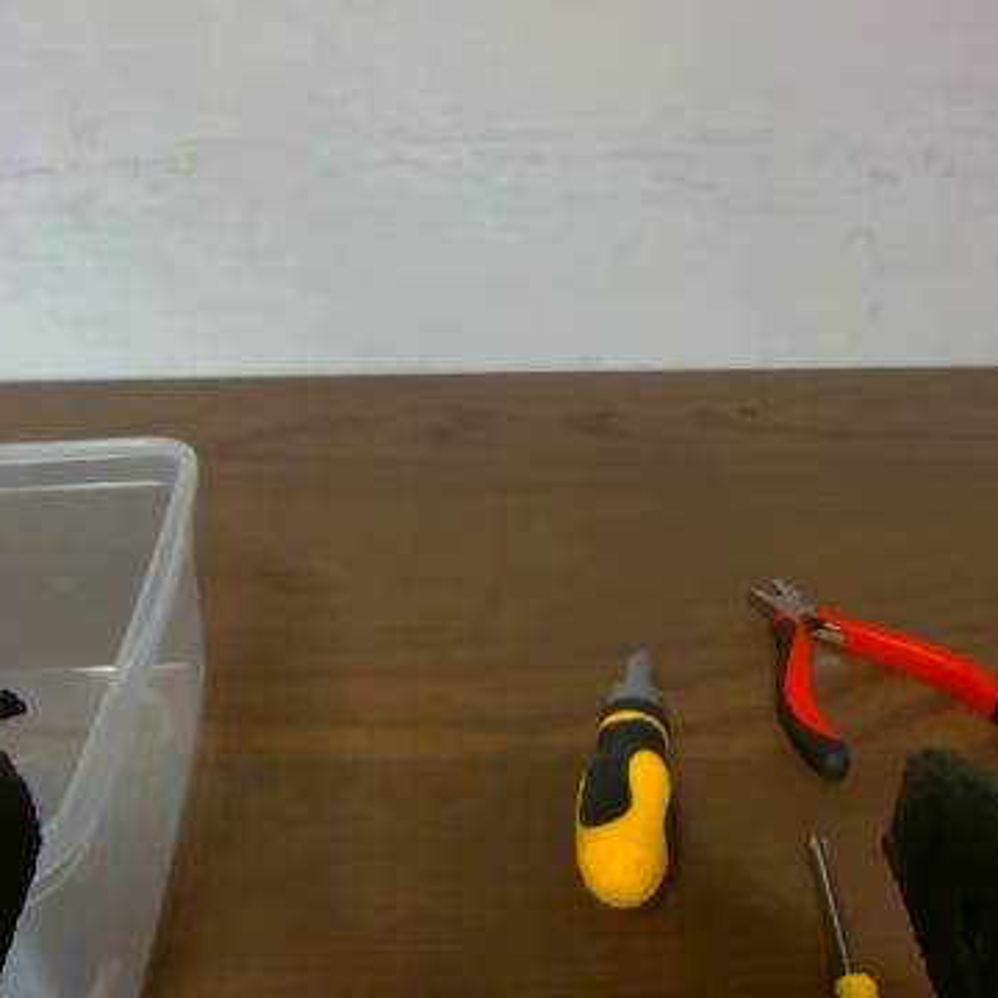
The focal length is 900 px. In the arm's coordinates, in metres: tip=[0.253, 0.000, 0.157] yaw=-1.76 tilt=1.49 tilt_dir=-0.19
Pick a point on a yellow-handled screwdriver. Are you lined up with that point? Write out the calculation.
Yellow-handled screwdriver: pixel (619, 808)
Where the gripper would land if lowered vertically: below the image
Offset right in the image ≈ 0.044 m
Offset up in the image ≈ 0.122 m
Image right, in the arm's axes = (cos(yaw), sin(yaw)) = (cos(-1.76), sin(-1.76)) = (-0.188, -0.982)
Image up, in the arm's axes = (-sin(yaw), cos(yaw)) = (0.982, -0.188)
Move = offset right * image right + offset up * image up = 0.044 * (-0.188, -0.982) + 0.122 * (0.982, -0.188) = (0.112, -0.066) m
Target = tip + move = (0.253, 0.000) + (0.112, -0.066) = (0.365, -0.066) m
Length of the move = sqrt(0.112^2 + (-0.066)^2) = 0.130 m
Lined up (within 0.02 m)? 0.130 >= 0.02, so no
